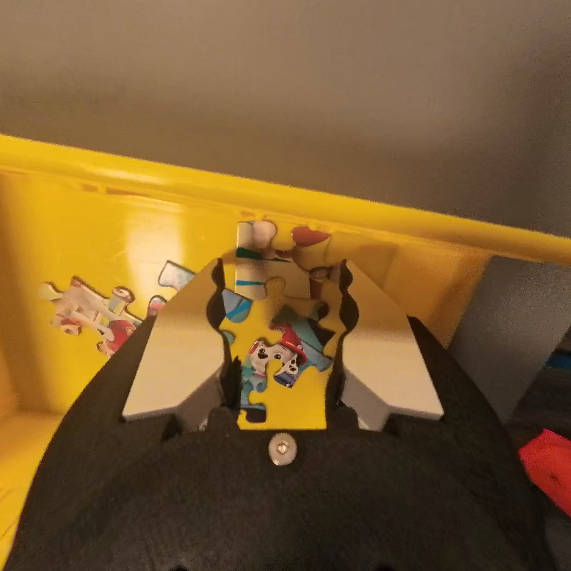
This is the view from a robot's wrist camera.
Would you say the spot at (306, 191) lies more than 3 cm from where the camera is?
Yes.

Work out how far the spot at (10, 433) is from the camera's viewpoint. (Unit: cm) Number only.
17.8

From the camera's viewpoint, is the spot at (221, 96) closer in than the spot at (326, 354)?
Yes.

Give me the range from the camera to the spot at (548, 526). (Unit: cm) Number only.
54.9

